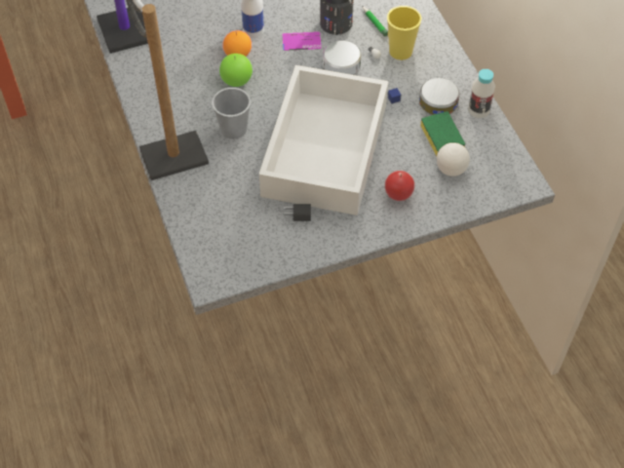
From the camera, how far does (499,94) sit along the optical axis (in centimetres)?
265.4

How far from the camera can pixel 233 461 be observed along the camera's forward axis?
107.31 inches

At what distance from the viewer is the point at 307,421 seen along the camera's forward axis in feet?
9.156

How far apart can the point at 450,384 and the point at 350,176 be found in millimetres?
966

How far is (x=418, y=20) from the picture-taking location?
2.243 metres

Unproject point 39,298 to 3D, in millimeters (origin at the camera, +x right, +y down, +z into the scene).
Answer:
(-795, 189, 3009)

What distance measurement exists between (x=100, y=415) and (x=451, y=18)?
4.731 feet

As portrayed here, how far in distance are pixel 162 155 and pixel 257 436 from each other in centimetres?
96.7

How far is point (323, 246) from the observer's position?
201.6 cm

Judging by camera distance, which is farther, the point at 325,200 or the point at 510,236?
the point at 510,236

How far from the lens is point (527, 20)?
2386mm

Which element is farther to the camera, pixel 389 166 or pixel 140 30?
pixel 389 166

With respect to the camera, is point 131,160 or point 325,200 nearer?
point 325,200

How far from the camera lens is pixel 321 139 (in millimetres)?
2165

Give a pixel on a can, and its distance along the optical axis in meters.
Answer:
[341, 58], 2.256 meters

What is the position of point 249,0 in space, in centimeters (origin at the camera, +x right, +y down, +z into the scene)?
(-13.8, -51.2, 226.2)

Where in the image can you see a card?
(301,41)

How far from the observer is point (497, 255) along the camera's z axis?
2.997m

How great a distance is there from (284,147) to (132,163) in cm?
125.6
